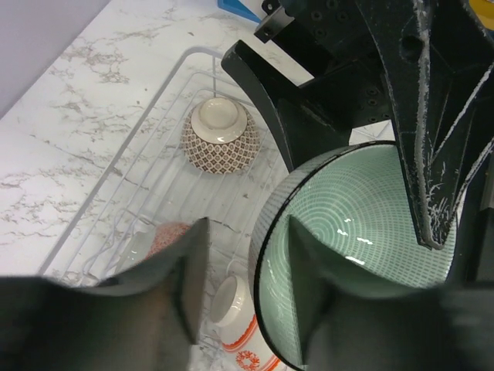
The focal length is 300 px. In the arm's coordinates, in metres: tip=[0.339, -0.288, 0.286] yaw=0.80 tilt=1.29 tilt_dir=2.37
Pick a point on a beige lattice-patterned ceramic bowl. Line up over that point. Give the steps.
Beige lattice-patterned ceramic bowl: pixel (220, 137)
Where the gripper would land: (250, 282)
Error right in the picture ≈ -0.038 m
Error up in the picture ≈ 0.170 m
Picture right, in the arm's axes = (cos(yaw), sin(yaw)) = (cos(0.80), sin(0.80)) = (0.697, 0.717)
Picture up, in the arm's axes = (-sin(yaw), cos(yaw)) = (-0.717, 0.697)
Move = error right * picture right + error up * picture up = -0.038 * (0.697, 0.717) + 0.170 * (-0.717, 0.697) = (-0.148, 0.091) m
Target = tip + move = (0.339, -0.288) + (-0.148, 0.091) = (0.191, -0.197) m
Distance to move = sqrt((-0.148)^2 + 0.091^2) = 0.174 m
Already lined up (within 0.02 m)? 0.174 >= 0.02, so no
